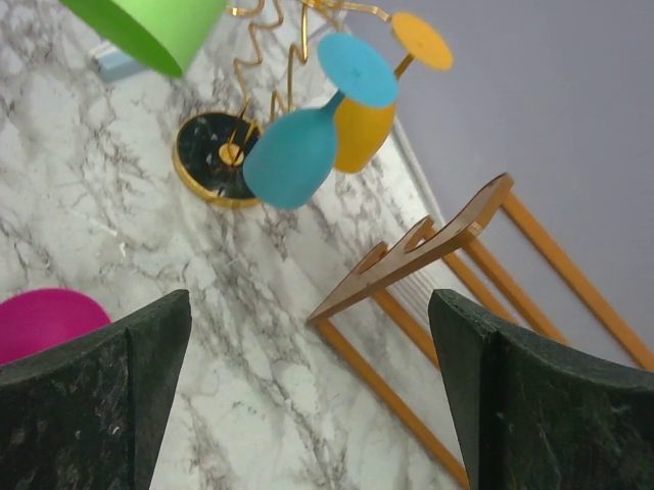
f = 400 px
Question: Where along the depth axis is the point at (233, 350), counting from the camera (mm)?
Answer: 495

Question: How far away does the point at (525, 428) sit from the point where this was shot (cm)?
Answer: 8.1

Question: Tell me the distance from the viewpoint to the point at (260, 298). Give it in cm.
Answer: 53.9

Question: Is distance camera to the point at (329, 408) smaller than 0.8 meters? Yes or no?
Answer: Yes.

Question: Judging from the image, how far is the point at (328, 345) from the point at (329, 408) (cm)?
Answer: 8.2

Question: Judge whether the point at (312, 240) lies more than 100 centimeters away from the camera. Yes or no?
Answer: No.

